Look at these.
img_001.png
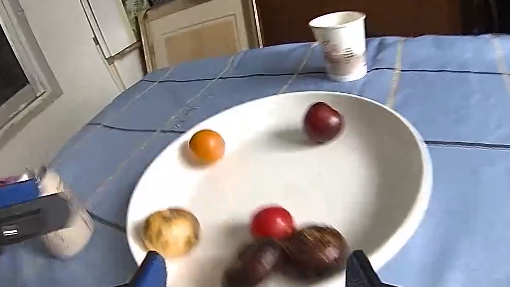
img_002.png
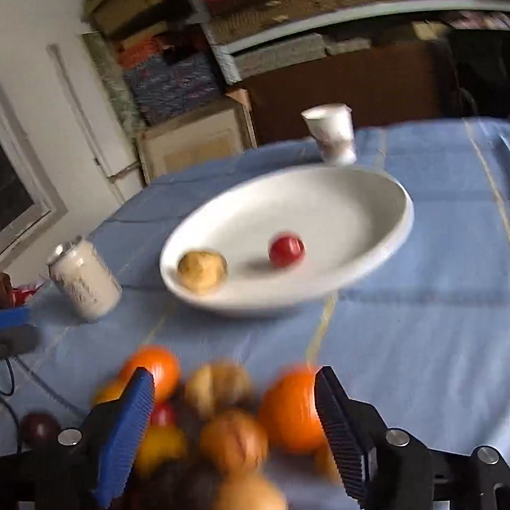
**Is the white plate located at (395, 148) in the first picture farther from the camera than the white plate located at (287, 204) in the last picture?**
no

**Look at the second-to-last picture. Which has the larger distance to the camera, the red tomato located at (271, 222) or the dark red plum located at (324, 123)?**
the dark red plum

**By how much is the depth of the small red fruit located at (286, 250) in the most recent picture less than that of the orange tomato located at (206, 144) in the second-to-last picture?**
2.1 inches

